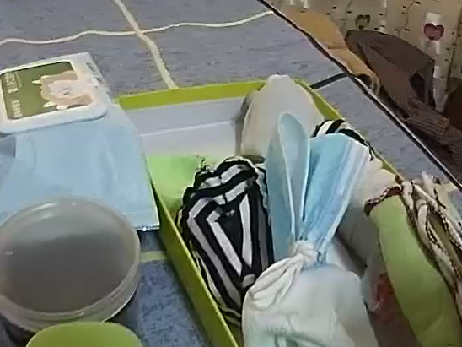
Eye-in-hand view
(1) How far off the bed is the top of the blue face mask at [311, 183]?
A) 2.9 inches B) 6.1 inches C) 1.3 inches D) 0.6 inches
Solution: A) 2.9 inches
